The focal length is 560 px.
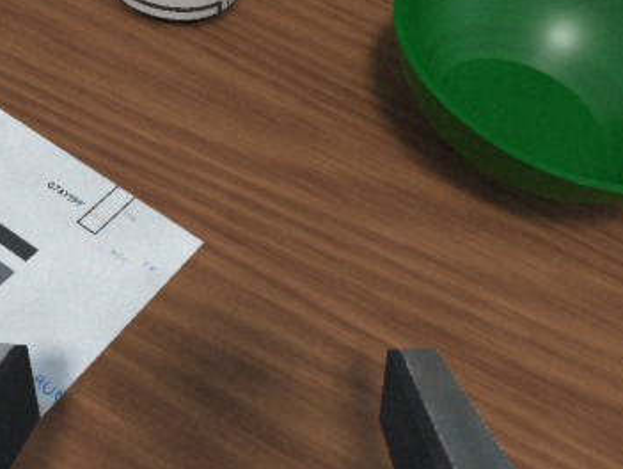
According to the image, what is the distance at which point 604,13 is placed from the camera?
25.2cm

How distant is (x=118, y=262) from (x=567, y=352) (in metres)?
0.141

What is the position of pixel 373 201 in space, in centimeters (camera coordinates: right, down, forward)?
(2.1, -1.1, 19.9)

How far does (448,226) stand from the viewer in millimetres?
200

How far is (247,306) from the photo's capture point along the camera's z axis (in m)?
0.164

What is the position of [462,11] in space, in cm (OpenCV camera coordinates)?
(6.0, -8.9, 24.7)

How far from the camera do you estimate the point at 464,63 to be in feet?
0.814

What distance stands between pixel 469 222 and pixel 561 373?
5.8 cm

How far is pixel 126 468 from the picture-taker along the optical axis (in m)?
0.130

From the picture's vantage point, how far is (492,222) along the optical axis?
20.5 cm

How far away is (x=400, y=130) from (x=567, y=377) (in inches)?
4.14

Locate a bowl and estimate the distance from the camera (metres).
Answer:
(563, 75), 0.255 metres

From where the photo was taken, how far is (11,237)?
15.9 centimetres

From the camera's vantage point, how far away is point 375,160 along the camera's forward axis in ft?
0.689
